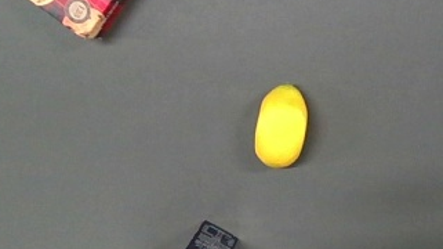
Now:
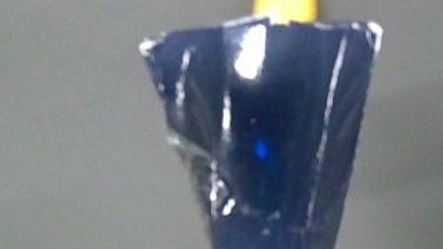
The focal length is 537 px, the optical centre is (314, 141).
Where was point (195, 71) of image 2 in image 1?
moved
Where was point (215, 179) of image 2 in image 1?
moved
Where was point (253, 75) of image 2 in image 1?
moved
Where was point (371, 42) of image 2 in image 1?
moved
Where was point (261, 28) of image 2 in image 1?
moved
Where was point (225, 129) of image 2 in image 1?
moved
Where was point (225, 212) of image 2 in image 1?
moved
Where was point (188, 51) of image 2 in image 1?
moved
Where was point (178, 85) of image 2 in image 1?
moved
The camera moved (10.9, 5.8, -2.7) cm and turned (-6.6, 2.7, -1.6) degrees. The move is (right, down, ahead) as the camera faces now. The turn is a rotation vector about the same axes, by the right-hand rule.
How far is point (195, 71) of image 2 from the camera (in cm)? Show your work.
In image 1: it moved, so can't triangulate
Depth ~ 10.2 cm
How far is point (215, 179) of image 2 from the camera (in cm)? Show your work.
In image 1: it moved, so can't triangulate
Depth ~ 10.3 cm
